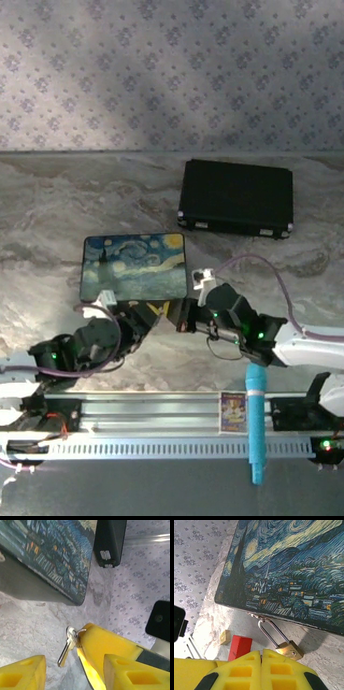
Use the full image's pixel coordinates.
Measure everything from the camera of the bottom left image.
**Question:** Which has the lower depth value, pixel 130,583 or pixel 47,610? Use a full sentence.
**Answer:** Out of pixel 130,583 and pixel 47,610, closest to the camera is pixel 47,610.

**Question:** Which has the lower depth value, pixel 14,650 or pixel 161,525? Use a full sentence.
**Answer:** Out of pixel 14,650 and pixel 161,525, closest to the camera is pixel 14,650.

**Question:** Which has the lower depth value, pixel 108,634 or pixel 5,553? Use a full sentence.
**Answer:** Out of pixel 108,634 and pixel 5,553, closest to the camera is pixel 5,553.

**Question:** How far does pixel 35,683 lie from the point of view of this shot? Use a full sentence.
**Answer:** The estimated depth of pixel 35,683 from the camera is 0.067 m.

**Question:** Tell me how far it is between pixel 130,583 and pixel 14,650. Use a full sentence.
**Answer:** The actual distance between pixel 130,583 and pixel 14,650 is close to 0.655 m.

